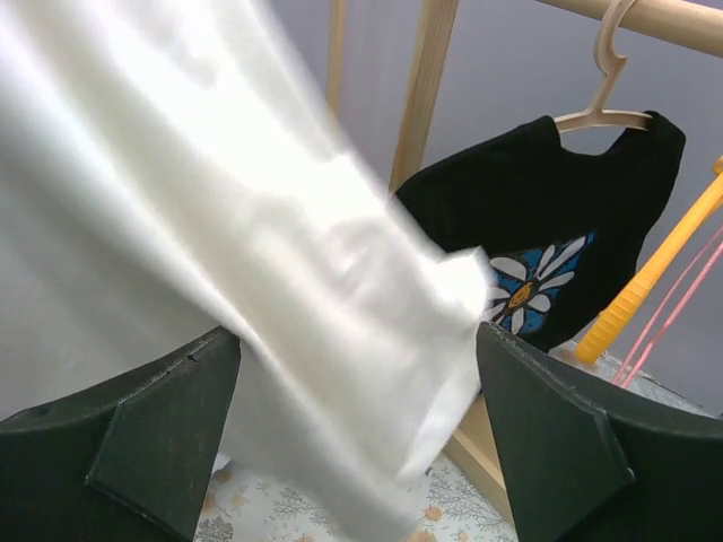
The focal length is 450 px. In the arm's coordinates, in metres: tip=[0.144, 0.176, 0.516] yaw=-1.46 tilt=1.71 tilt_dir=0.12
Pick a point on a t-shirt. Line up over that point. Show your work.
T-shirt: at (560, 219)
Going straight down, the gripper lands at: (352, 374)
Gap right in the image ~ 0.240 m
Gap up in the image ~ 0.317 m
Image right, in the arm's axes = (cos(yaw), sin(yaw)) = (cos(-1.46), sin(-1.46)) = (0.111, -0.994)
Image up, in the arm's axes = (-sin(yaw), cos(yaw)) = (0.994, 0.111)
Move = gap right * image right + gap up * image up = 0.240 * (0.111, -0.994) + 0.317 * (0.994, 0.111) = (0.342, -0.203) m
New position = tip + move = (0.144, 0.176) + (0.342, -0.203) = (0.486, -0.027) m
Distance to move = sqrt(0.342**2 + (-0.203)**2) = 0.398 m
Lined up already (within 0.02 m)? 0.398 >= 0.02, so no
